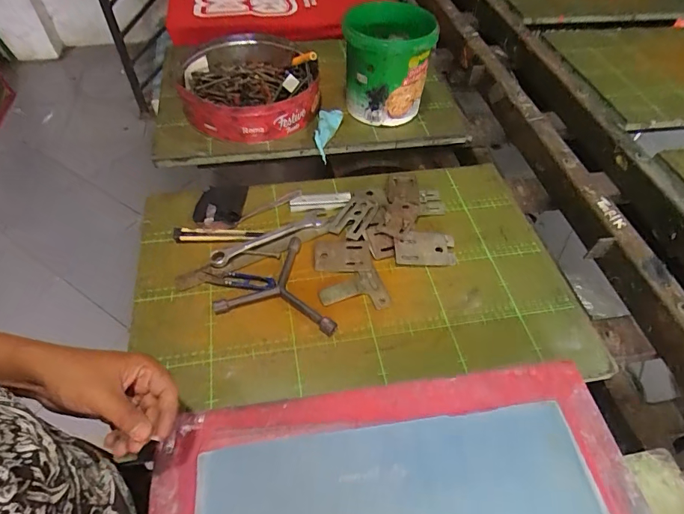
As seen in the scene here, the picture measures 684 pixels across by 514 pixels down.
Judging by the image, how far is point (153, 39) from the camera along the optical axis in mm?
2258

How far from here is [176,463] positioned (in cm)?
41.6

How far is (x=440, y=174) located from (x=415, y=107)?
0.16 metres

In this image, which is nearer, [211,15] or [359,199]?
[359,199]

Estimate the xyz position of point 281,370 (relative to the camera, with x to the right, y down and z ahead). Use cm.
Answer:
(-7.4, 13.7, 50.8)

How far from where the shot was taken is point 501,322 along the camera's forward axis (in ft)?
1.86

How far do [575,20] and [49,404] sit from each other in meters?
1.38

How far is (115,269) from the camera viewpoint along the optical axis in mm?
1736

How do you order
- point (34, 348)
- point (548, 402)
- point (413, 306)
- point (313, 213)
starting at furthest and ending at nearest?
point (313, 213)
point (413, 306)
point (548, 402)
point (34, 348)

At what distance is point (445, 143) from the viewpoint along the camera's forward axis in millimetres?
824

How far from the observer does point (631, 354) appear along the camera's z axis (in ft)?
1.84

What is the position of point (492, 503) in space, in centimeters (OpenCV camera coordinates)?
(14.5, 23.6, 40.3)

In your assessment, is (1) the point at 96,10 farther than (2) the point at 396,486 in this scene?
Yes

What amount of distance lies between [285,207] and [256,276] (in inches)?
5.39

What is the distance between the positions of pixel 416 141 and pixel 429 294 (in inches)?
13.82

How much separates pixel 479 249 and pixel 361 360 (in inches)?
10.24

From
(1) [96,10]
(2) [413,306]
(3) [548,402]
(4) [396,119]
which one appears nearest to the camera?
(3) [548,402]

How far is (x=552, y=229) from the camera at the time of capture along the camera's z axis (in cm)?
156.0

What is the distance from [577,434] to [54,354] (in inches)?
20.51

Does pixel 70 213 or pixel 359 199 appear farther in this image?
pixel 70 213

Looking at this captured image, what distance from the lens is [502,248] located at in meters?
0.65

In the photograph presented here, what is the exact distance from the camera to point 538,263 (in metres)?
0.63

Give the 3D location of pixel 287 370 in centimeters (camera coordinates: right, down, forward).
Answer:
(-6.6, 13.7, 50.9)
